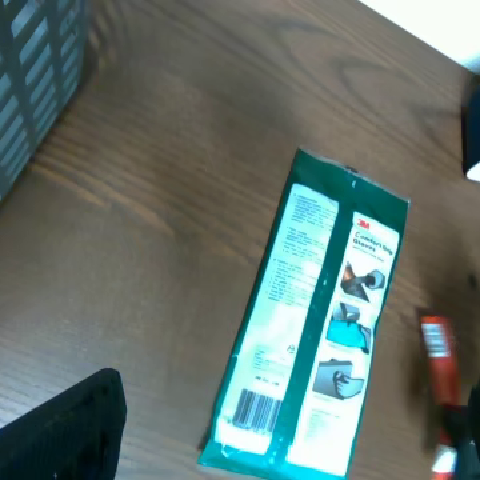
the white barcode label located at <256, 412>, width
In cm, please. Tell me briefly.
Best guess: 3.5cm.

